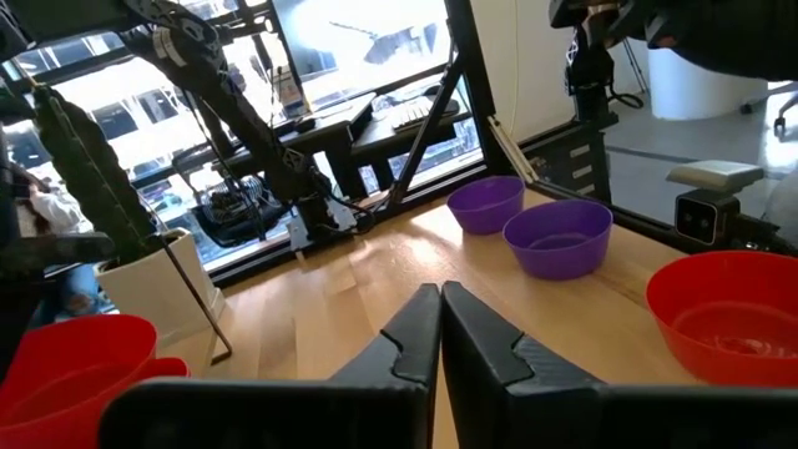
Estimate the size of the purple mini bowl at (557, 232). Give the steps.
Actual span ≈ 11.4 cm
Edges: (505, 240), (607, 240)
Span in pixels = 607 − 505 = 102 px
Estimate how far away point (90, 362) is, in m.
0.358
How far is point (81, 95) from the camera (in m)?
2.916
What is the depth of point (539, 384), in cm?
5.5
